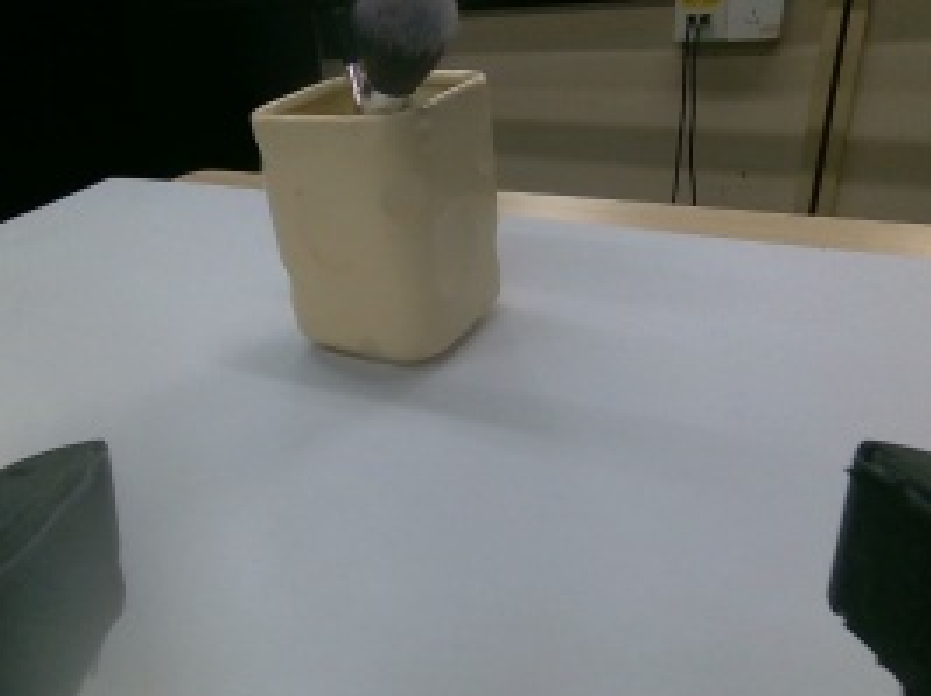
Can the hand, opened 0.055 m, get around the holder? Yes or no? no
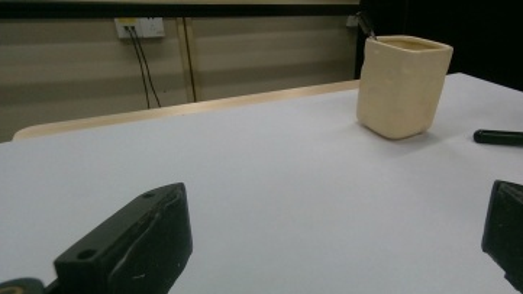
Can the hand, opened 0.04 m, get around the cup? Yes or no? no
